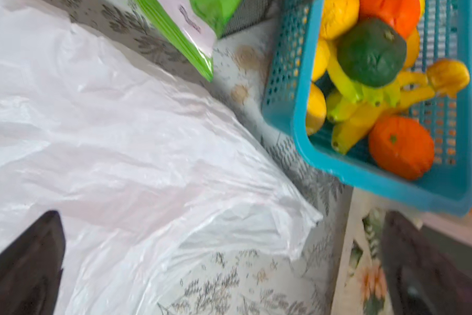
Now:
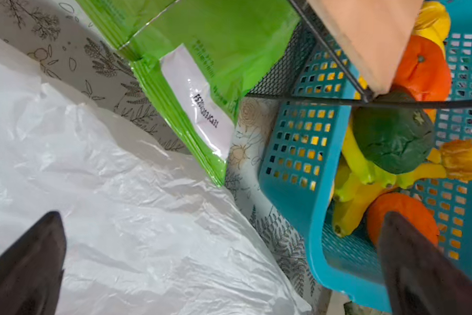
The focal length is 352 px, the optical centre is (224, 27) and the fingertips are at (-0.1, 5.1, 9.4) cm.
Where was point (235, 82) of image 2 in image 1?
[214, 3]
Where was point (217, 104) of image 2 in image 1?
[197, 15]
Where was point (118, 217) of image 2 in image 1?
[139, 122]
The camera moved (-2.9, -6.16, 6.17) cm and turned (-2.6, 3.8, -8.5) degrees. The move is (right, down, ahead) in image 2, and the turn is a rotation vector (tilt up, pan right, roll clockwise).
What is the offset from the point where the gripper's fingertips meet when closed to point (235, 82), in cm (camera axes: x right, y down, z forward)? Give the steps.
In image 1: (214, 3)
Lens distortion: small
Without the rotation = (214, 3) rotated by (2.6, -3.8, 8.5) degrees = (195, -16)
Disparity in y = -16 − 82 = -98 px
Pixels from centre = -16 − 27 = -43 px
Depth = (focal length × move down − pixels from centre × move ahead) / disparity = (352 × (-6.16) − (-43) × 6.17) / (-98) = (-2168.32 − (-265.31)) / (-98) = -1903.01 / (-98) = 19.4 cm
Right of the camera ≈ 0.6 cm
Down from the camera ≈ 2.8 cm
Offset = (right, down, depth) − fingertips = (0.6, 2.8, 19.4) − (-0.1, 5.1, 9.4) = (0.7, -2.3, 10.0) cm
Between the fingers? no
